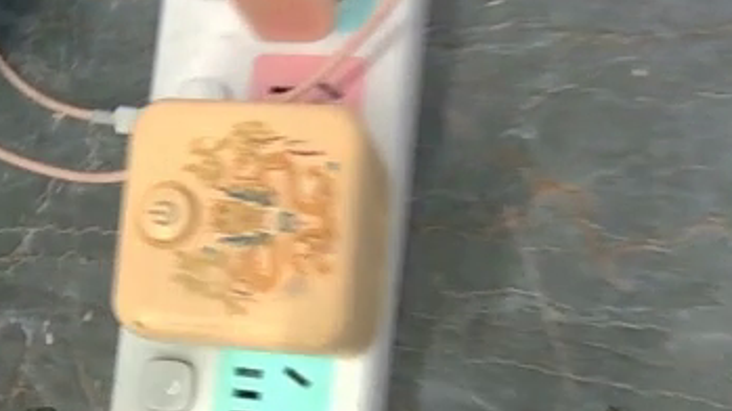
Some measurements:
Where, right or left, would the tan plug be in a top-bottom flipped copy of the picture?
left

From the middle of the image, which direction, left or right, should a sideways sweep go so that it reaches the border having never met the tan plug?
right

